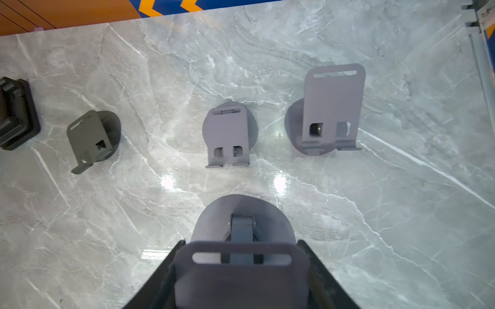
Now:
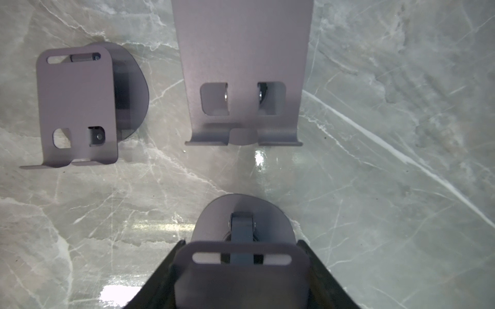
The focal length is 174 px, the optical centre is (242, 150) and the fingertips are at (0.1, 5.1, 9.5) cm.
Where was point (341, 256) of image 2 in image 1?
[386, 225]
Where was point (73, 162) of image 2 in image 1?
[224, 165]
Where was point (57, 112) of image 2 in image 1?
[217, 138]
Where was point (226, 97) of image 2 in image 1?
[320, 129]
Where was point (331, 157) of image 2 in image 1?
[371, 162]
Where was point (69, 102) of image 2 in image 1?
[223, 133]
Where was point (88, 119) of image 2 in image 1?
[233, 142]
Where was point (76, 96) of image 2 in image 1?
[227, 130]
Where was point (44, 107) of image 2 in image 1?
[209, 136]
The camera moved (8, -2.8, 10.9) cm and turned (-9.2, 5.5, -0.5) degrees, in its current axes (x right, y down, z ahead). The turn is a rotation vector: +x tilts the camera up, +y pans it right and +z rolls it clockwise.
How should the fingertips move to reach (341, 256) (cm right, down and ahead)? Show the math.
Match in image 1: (386, 225)
Lens distortion: small
Corrected for the turn = (386, 225) rotated by (9.2, -5.5, 0.5) degrees = (353, 191)
Shift in y = 191 − 256 = -65 px
Pixels from centre = 191 − 150 = 41 px
Depth = (focal length × move down − pixels from centre × move ahead) / shift = (174 × (-2.8) − 41 × 10.9) / (-65) = (-487.2 − 446.9) / (-65) = -934.1 / (-65) = 14.4 cm
Right of the camera ≈ 8.3 cm
Down from the camera ≈ 8.2 cm
Offset = (right, down, depth) − fingertips = (8.3, 8.2, 14.4) − (0.1, 5.1, 9.5) = (8.2, 3.1, 4.9) cm
Is that point where the fingertips would close? no
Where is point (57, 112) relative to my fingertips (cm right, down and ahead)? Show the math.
Match in image 1: (217, 138)
Lens distortion: small
Corrected for the turn = (217, 138) rotated by (9.2, -5.5, 0.5) degrees = (199, 109)
Shift in x = 199 − 57 = 142 px
Pixels from centre = 199 − 242 = -43 px
Depth = (focal length × move right − pixels from centre × move ahead) / shift = (174 × 8 − (-43) × 10.9) / 142 = (1392 − (-468.7)) / 142 = 1860.7 / 142 = 13.1 cm
Right of the camera ≈ -13.9 cm
Down from the camera ≈ -2.7 cm
Offset = (right, down, depth) − fingertips = (-13.9, -2.7, 13.1) − (0.1, 5.1, 9.5) = (-14.0, -7.8, 3.6) cm
Is that point where the fingertips would close? no
